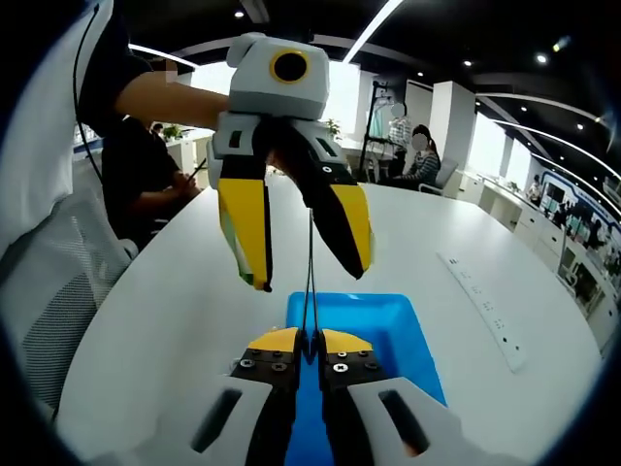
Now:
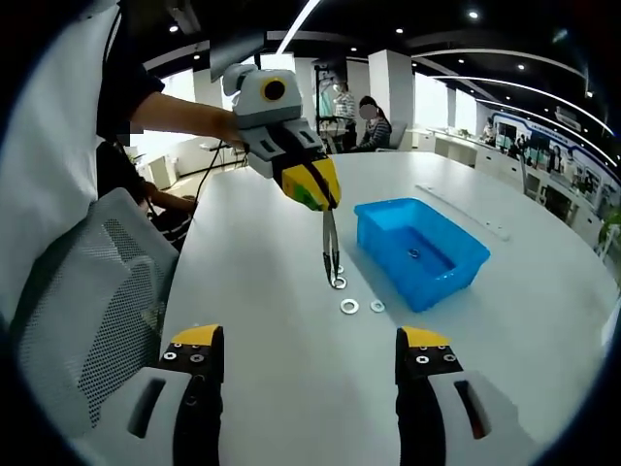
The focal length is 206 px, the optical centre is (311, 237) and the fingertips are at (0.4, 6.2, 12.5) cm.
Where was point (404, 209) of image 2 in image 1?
[383, 308]
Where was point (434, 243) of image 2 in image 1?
[396, 359]
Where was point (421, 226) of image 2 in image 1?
[395, 334]
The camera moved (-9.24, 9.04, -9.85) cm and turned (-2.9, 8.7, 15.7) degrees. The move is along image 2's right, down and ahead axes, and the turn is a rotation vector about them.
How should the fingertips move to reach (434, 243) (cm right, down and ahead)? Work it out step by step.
In image 1: (396, 359)
Lens distortion: too large to triangulate
Depth ≈ 27.3 cm
Right of the camera ≈ 18.6 cm
Down from the camera ≈ 0.9 cm
Offset = (right, down, depth) - fingertips = (18.6, 0.9, 27.3) - (0.4, 6.2, 12.5) = (18.2, -5.3, 14.8) cm
Between the fingers? no
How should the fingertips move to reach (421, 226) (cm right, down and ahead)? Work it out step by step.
In image 1: (395, 334)
Lens distortion: too large to triangulate
Depth ≈ 29.8 cm
Right of the camera ≈ 17.7 cm
Down from the camera ≈ -1.7 cm
Offset = (right, down, depth) - fingertips = (17.7, -1.7, 29.8) - (0.4, 6.2, 12.5) = (17.3, -7.9, 17.3) cm
Between the fingers? no
